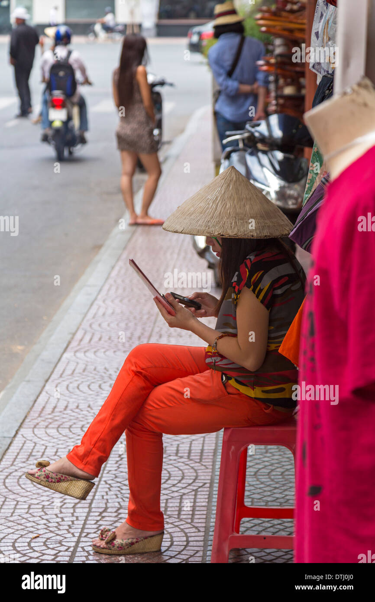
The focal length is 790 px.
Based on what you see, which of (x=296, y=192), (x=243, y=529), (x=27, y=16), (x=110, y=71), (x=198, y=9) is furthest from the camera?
(x=198, y=9)

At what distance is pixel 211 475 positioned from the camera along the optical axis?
372 cm

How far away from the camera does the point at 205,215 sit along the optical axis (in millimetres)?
2859

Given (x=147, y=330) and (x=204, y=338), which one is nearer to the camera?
(x=204, y=338)

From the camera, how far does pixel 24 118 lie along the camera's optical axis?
1662cm

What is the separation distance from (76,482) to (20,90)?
14.8 m

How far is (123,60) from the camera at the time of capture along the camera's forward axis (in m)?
7.73

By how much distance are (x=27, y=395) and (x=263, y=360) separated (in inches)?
87.6

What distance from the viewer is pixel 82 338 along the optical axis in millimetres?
5512

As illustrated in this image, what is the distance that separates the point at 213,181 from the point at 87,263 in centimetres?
457

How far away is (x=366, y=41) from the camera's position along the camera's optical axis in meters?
1.73

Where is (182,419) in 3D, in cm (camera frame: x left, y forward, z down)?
(2, 283, 43)

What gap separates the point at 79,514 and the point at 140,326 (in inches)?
97.1

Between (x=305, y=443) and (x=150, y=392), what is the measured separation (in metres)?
1.33

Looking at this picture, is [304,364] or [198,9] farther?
[198,9]

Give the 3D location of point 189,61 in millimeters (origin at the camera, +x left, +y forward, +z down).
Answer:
(-94, 31156, -9478)

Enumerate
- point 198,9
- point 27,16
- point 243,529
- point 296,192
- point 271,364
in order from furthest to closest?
point 198,9 → point 27,16 → point 296,192 → point 243,529 → point 271,364

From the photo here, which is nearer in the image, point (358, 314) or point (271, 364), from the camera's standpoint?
point (358, 314)

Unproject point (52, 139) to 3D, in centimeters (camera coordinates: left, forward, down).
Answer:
(206, 1199, -247)

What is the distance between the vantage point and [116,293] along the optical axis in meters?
6.54

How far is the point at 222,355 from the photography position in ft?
9.37

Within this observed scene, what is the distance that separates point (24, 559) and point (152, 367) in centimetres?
88

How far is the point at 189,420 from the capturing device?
2.83 metres
